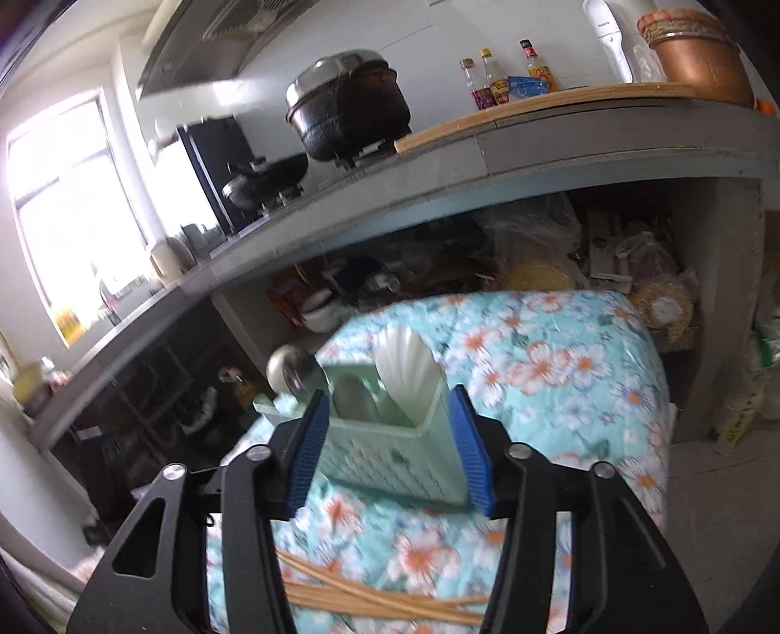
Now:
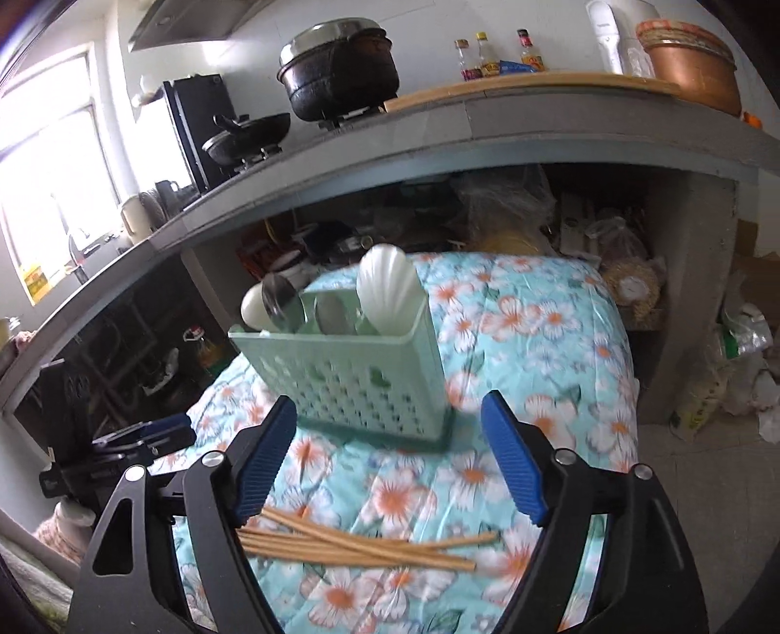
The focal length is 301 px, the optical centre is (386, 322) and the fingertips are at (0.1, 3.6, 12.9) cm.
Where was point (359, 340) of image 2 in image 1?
[376, 429]
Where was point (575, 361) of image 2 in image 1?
[604, 411]
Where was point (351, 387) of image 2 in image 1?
[375, 460]
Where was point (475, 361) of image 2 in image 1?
[504, 417]
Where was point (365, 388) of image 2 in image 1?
[387, 463]
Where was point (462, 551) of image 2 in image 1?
[480, 608]
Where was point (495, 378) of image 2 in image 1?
[522, 436]
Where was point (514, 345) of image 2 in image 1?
[542, 398]
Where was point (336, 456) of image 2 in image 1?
[365, 517]
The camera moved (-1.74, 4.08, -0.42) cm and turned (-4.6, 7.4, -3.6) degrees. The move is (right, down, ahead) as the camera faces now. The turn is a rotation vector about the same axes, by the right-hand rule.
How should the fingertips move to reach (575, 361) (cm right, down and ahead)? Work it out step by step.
Match in image 1: (604, 411)
Lens distortion: too large to triangulate
Estimated depth ≈ 26.7 cm
Right of the camera ≈ 19.7 cm
Down from the camera ≈ 4.0 cm
From the fingertips = (right, down, depth) − fingertips = (19.7, 4.0, 26.7) − (0.1, 3.6, 12.9) = (19.6, 0.4, 13.8) cm
Is that point where the fingertips would close? no
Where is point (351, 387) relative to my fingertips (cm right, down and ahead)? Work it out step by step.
Match in image 1: (375, 460)
Lens distortion: too large to triangulate
Estimated depth ≈ 23.4 cm
Right of the camera ≈ -2.8 cm
Down from the camera ≈ 5.2 cm
From the fingertips = (right, down, depth) − fingertips = (-2.8, 5.2, 23.4) − (0.1, 3.6, 12.9) = (-2.9, 1.6, 10.5) cm
Is that point where the fingertips would close? no
